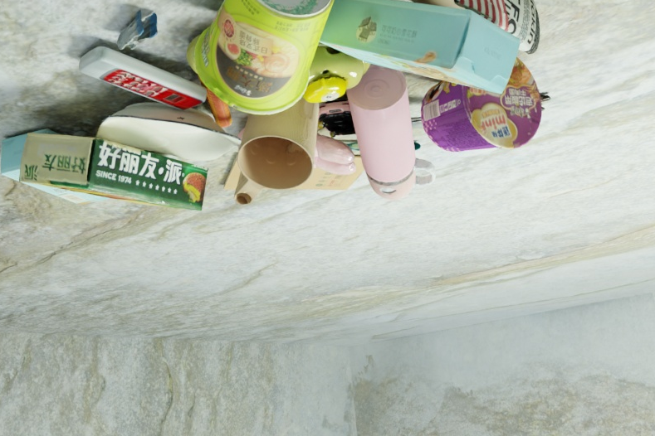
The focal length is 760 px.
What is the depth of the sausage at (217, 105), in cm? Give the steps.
Opposite edges: (207, 87), (227, 127)
Real size ≈ 5.2 cm
Size in pixels = √((227 - 207)² + (127 - 87)²) = 45 px
Depth = focal length × real size / size in pixels = 760 × 5.2 / 45 = 87.8 cm
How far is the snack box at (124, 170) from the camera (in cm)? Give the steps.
Opposite edges: (20, 155), (205, 186)
Real size ≈ 24.1 cm
Size in pixels = √((205 - 20)² + (186 - 155)²) = 188 px
Depth = focal length × real size / size in pixels = 760 × 24.1 / 188 = 97.4 cm
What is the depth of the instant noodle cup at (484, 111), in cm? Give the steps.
Opposite edges: (425, 131), (548, 96)
Real size ≈ 14.5 cm
Size in pixels = √((548 - 425)² + (131 - 96)²) = 128 px
Depth = focal length × real size / size in pixels = 760 × 14.5 / 128 = 86.1 cm
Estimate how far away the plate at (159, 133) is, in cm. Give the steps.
Opposite edges: (110, 115), (236, 150)
Real size ≈ 15.9 cm
Size in pixels = √((236 - 110)² + (150 - 115)²) = 131 px
Depth = focal length × real size / size in pixels = 760 × 15.9 / 131 = 92.2 cm
